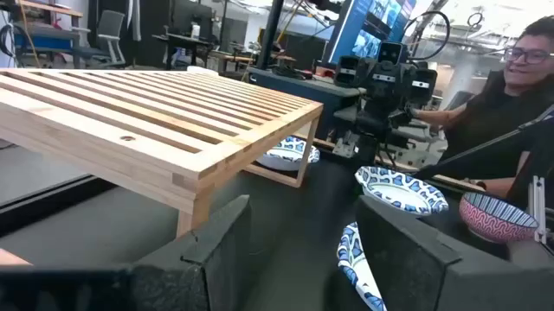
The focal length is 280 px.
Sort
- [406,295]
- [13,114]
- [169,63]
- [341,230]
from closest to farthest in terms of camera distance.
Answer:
[406,295] → [13,114] → [341,230] → [169,63]

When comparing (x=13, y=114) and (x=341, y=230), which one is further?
(x=341, y=230)

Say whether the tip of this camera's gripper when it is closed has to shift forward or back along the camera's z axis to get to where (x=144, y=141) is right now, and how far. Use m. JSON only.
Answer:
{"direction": "forward", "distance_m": 0.068}

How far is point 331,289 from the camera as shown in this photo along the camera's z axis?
12.57 inches

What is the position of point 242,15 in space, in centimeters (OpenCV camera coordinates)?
(-54.0, -209.8, 410.7)

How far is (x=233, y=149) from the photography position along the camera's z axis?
195 millimetres

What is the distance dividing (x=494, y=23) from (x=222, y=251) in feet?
16.058

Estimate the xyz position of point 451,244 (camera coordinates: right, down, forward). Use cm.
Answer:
(4.2, 2.1, 6.7)

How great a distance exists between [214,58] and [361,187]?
393.5cm

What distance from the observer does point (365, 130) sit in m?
0.711

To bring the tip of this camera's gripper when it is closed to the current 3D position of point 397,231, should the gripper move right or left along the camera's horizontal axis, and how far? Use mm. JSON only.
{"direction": "right", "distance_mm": 22}

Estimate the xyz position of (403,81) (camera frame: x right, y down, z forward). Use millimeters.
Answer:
(230, -142, 517)

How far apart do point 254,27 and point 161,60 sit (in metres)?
1.429

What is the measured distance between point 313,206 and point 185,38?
388.4 centimetres

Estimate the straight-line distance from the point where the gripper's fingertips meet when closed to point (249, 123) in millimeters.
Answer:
163

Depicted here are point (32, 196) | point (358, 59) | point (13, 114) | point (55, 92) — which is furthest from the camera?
point (358, 59)

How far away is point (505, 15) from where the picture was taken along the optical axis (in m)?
3.575

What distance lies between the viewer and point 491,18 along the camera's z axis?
3.627 metres

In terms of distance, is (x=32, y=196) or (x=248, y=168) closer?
(x=32, y=196)

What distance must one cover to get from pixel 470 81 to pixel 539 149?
155.18 inches

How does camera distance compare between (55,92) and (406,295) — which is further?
(55,92)

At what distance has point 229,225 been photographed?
77 mm

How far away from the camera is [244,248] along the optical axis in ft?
0.304

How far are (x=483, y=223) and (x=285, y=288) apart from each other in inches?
16.02

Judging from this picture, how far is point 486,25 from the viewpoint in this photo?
3.659m

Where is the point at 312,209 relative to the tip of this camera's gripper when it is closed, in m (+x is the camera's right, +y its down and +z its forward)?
(0.045, 0.068, 0.364)

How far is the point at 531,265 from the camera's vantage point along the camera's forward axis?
444 millimetres
